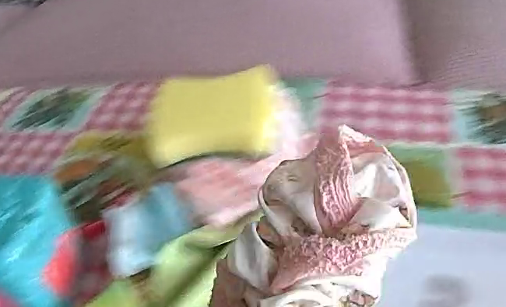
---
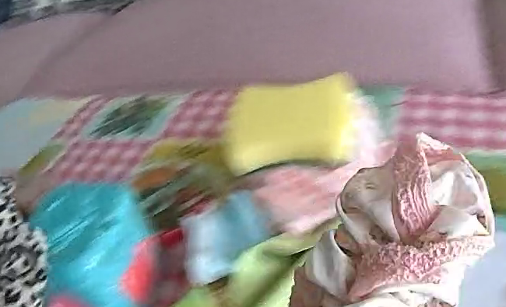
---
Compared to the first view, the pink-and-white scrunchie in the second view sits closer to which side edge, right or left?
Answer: right
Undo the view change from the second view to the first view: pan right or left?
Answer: left
